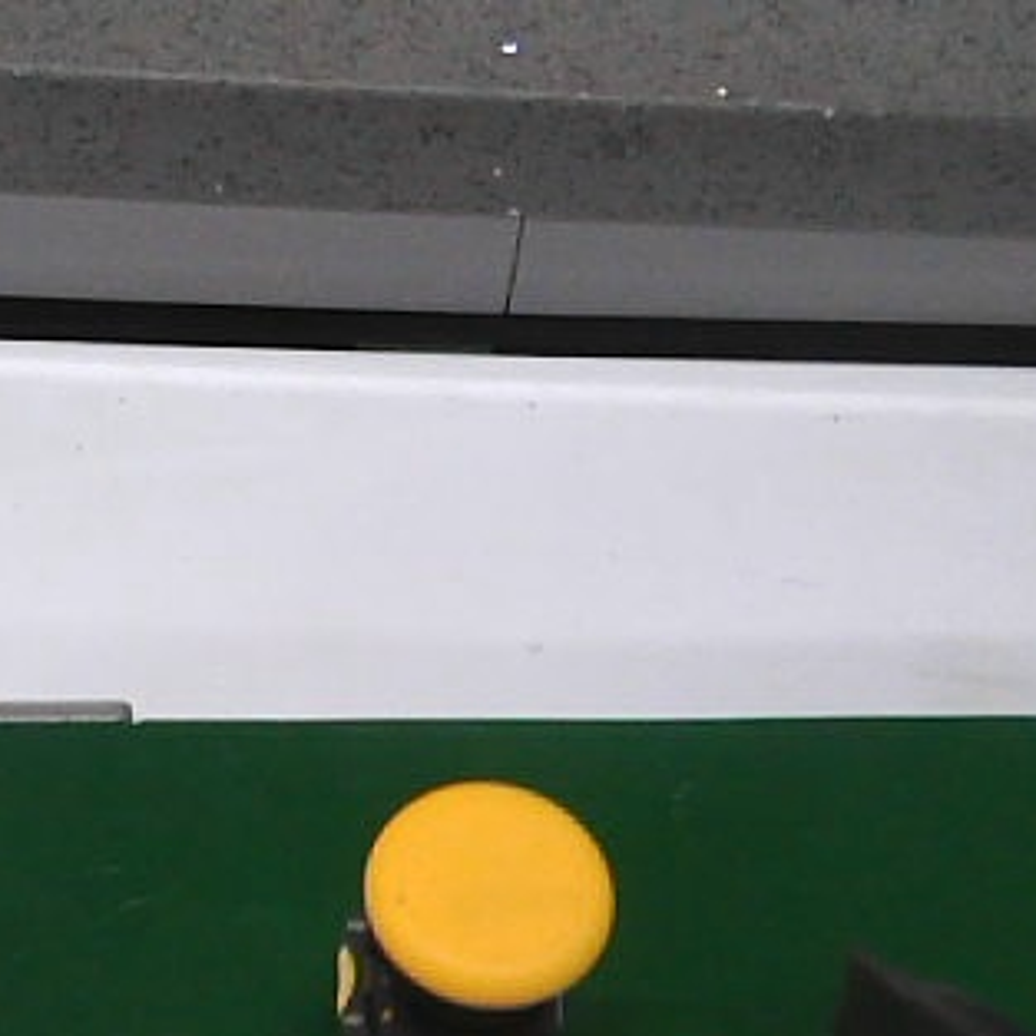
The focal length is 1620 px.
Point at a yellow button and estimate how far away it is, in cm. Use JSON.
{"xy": [484, 878], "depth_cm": 25.9}
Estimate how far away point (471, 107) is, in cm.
43.5
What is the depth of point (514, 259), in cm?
49.1
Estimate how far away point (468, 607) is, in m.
0.457
